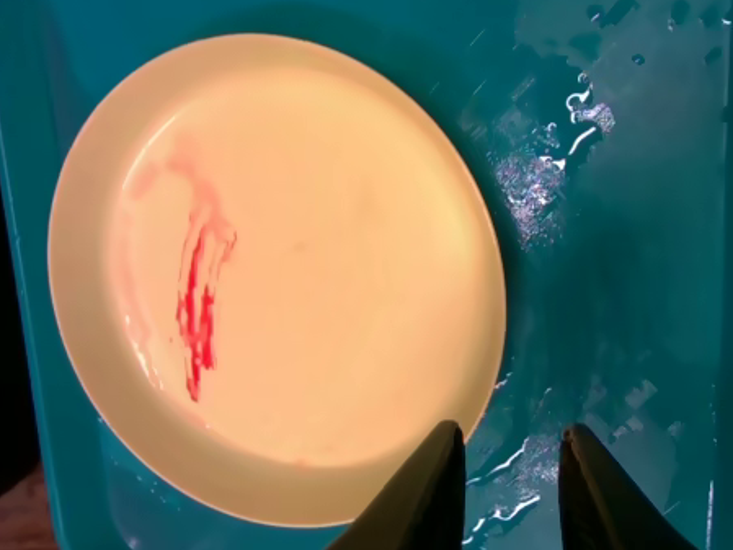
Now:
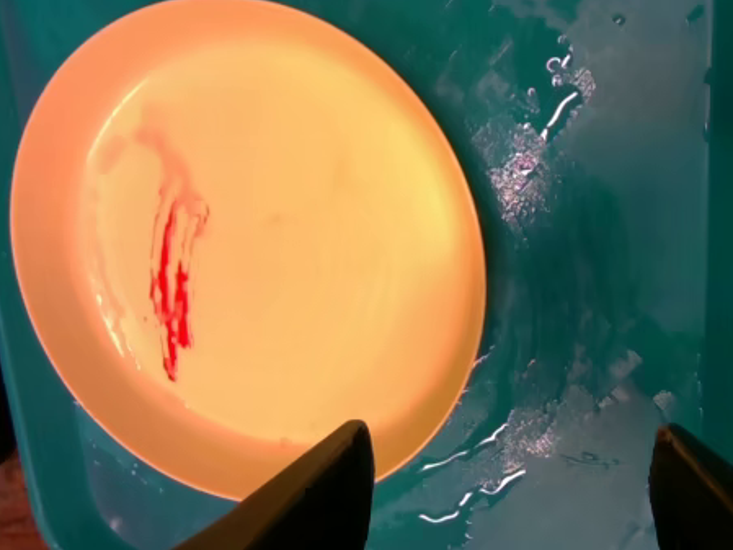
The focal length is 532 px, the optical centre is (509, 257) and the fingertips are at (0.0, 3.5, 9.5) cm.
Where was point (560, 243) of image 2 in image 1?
[578, 274]
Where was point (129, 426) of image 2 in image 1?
[151, 445]
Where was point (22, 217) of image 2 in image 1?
[58, 239]
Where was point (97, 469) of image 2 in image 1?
[117, 487]
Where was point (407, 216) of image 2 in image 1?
[429, 245]
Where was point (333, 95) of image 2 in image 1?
[360, 128]
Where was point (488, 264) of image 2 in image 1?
[508, 294]
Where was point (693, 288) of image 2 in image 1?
[708, 320]
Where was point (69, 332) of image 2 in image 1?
[98, 351]
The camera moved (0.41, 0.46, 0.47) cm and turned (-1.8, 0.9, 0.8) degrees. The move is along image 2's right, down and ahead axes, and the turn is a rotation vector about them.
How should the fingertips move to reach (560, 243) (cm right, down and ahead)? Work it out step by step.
Same point in image 1: (578, 274)
Lens distortion: small
With the camera's turn undone = (578, 274) rotated by (1.8, -0.9, -0.8) degrees = (570, 256)
Shift in y = 256 - 243 = 13 px
Pixels from centre = 256 - 257 = -1 px
Depth = (focal length × move down - pixels from centre × move ahead) / shift = (532 × 0.46 - (-1) × 0.47) / 13 = (244.72 - (-0.47)) / 13 = 245.19 / 13 = 18.9 cm
Right of the camera = (x - centre x) × depth / focal length = (560 - 509) × 18.9 / 532 = 1.8 cm
Down from the camera = (y - centre y) × depth / focal length = (243 - 257) × 18.9 / 532 = -0.5 cm
From the fingertips = (right, down, depth) - fingertips = (1.8, -0.5, 18.9) - (0.0, 3.5, 9.5) = (1.8, -4.0, 9.4) cm
Between the fingers? no
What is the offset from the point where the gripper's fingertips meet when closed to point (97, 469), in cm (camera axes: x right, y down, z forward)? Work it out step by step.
Same point in image 1: (117, 487)
Lens distortion: small, but the point shifts too little to triangulate reliably
Estimated depth ≈ 24.1 cm
Right of the camera ≈ -19.0 cm
Down from the camera ≈ 9.7 cm
From the fingertips = (right, down, depth) - fingertips = (-19.0, 9.7, 24.1) - (0.0, 3.5, 9.5) = (-19.0, 6.2, 14.6) cm
Between the fingers? no
